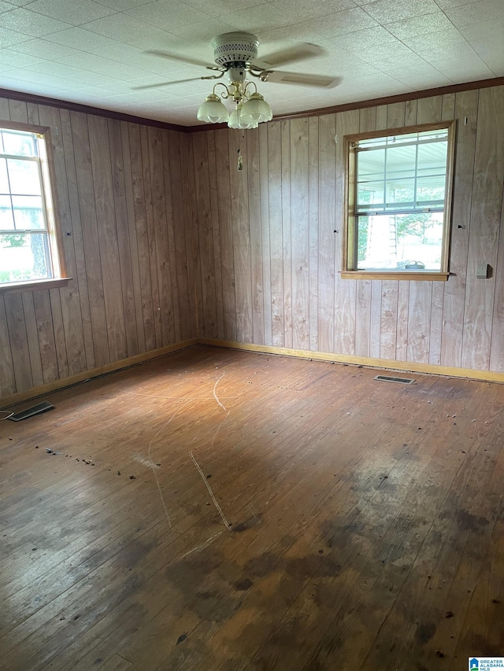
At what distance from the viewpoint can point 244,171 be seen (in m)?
5.51

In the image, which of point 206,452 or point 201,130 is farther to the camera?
point 201,130

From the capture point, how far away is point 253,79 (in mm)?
3830

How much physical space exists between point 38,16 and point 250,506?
278cm

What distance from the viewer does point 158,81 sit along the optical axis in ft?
12.6

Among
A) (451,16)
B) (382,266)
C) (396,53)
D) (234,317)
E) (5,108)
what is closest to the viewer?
(451,16)

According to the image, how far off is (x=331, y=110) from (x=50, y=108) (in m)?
2.59

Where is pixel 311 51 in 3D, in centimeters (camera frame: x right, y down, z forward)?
(39, -186, 323)

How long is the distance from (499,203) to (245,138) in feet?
8.81

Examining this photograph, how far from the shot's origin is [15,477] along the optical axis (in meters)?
2.97

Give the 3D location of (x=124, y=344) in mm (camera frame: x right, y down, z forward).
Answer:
(-1363, 101, 5297)

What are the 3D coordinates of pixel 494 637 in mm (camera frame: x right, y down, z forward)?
(841, 1047, 1711)

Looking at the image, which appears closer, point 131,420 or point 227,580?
point 227,580

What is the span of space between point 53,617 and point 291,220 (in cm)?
427

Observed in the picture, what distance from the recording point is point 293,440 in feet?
11.1

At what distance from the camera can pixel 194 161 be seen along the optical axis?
5.81m

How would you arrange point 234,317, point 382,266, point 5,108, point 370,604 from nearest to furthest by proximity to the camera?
point 370,604
point 5,108
point 382,266
point 234,317

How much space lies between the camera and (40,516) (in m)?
2.54

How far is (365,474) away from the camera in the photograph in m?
2.87

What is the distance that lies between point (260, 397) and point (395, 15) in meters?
2.86

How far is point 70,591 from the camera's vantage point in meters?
2.00

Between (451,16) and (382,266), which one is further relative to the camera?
(382,266)

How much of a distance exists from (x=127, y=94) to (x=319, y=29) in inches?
78.0
